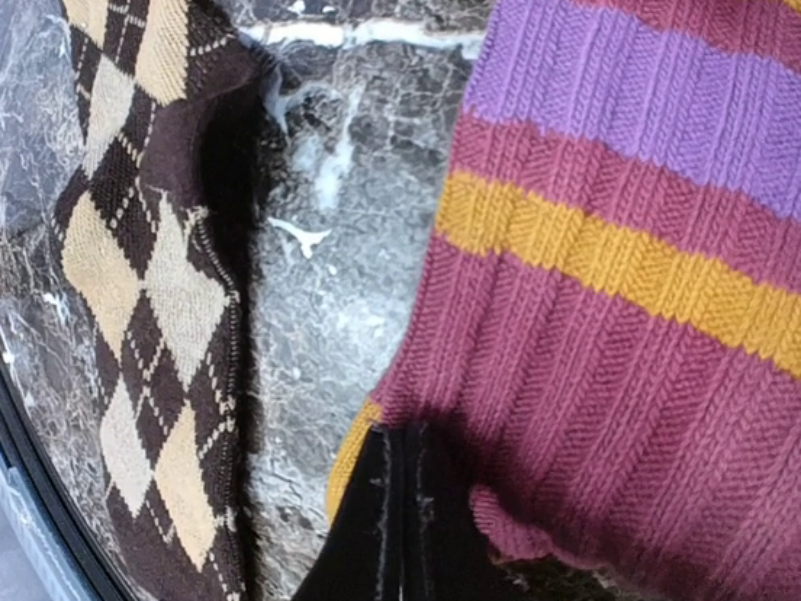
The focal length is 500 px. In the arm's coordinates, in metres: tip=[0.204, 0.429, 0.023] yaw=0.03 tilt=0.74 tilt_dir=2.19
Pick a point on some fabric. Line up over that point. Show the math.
Fabric: pixel (639, 350)
Going straight down, the gripper lands at: (423, 440)
Offset right in the image: about 0.037 m
Offset up in the image: about 0.019 m
Image right, in the arm's axes = (cos(yaw), sin(yaw)) = (cos(0.03), sin(0.03)) = (1.000, 0.030)
Image up, in the arm's axes = (-sin(yaw), cos(yaw)) = (-0.030, 1.000)
Move = offset right * image right + offset up * image up = 0.037 * (1.000, 0.030) + 0.019 * (-0.030, 1.000) = (0.036, 0.020) m
Target = tip + move = (0.204, 0.429) + (0.036, 0.020) = (0.240, 0.449) m
Distance to move = sqrt(0.036^2 + 0.020^2) = 0.041 m
Lined up before moving (within 0.02 m)? 0.041 >= 0.02, so no
